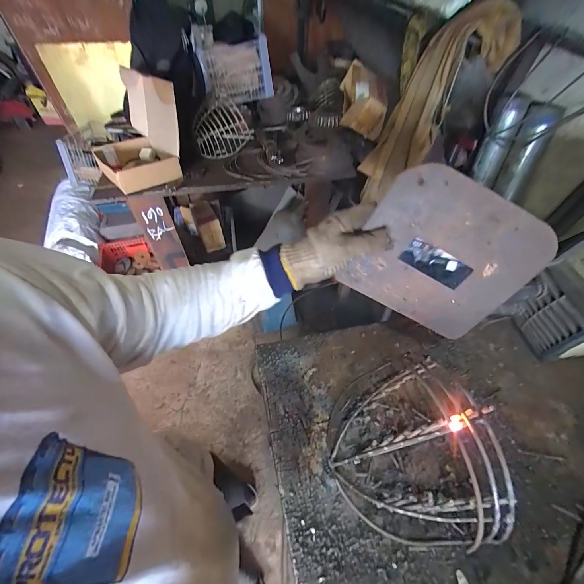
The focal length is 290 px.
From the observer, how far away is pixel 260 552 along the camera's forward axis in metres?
1.017

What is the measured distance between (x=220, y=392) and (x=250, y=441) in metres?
0.261

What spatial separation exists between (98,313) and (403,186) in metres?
0.337

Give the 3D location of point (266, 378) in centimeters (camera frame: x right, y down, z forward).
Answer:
(-4.2, 14.2, 47.3)

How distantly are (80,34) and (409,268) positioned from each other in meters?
1.847

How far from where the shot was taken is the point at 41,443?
0.537 ft

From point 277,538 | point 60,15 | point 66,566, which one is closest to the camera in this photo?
point 66,566

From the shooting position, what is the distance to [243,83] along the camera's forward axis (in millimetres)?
1206

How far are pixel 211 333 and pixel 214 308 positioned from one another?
4.0 cm

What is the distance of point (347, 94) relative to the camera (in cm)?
96.3

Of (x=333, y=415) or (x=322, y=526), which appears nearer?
(x=322, y=526)

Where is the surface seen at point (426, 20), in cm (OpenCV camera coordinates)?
(29.8, -60.3, 63.7)

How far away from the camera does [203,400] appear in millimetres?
1319

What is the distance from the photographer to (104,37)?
4.592ft

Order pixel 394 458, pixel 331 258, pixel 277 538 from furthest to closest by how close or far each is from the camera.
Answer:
pixel 277 538
pixel 394 458
pixel 331 258

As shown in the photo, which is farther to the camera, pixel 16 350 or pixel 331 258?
pixel 331 258

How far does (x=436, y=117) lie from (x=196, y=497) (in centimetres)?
87.1

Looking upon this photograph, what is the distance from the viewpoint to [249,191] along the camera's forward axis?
1.702m

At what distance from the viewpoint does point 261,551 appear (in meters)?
1.018

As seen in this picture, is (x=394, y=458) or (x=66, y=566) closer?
(x=66, y=566)

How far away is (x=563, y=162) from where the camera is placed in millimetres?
825

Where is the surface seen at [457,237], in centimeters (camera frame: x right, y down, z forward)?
(20.6, -6.8, 35.8)

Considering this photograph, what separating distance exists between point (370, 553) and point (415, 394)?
223 millimetres
